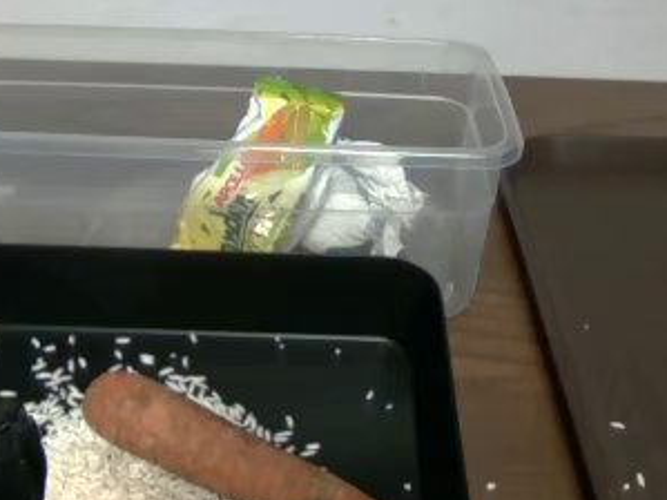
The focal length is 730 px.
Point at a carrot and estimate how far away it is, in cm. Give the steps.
Position in the image: (163, 427)
Endpoints: (230, 499), (259, 441)
Size in pixels = √((259 - 230)² + (499 - 441)²) = 65 px
Physical size ≈ 2.2 cm
Distance = focal length · physical size / size in pixels = 730 · 2.2 / 65 = 24.7 cm
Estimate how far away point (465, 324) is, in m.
0.353
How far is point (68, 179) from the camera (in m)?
0.302
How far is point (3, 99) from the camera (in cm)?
41.9
